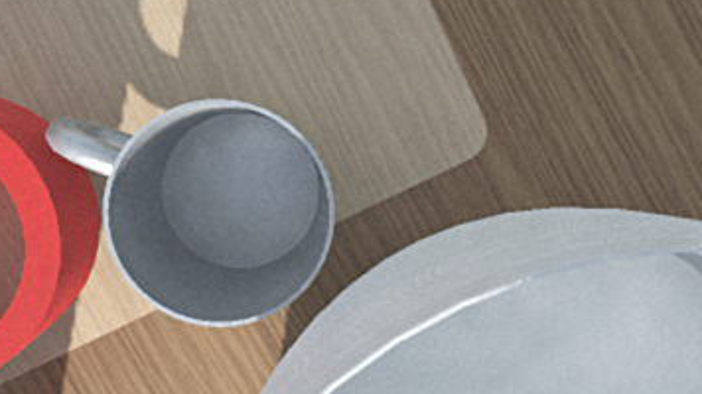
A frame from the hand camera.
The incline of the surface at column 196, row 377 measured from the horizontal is 0°.
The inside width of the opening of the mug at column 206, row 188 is 6.8 cm.
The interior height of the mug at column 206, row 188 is 6.0 cm.
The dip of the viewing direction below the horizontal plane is 83°.
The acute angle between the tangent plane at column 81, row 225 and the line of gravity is 0°.
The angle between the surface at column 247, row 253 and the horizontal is 0°.
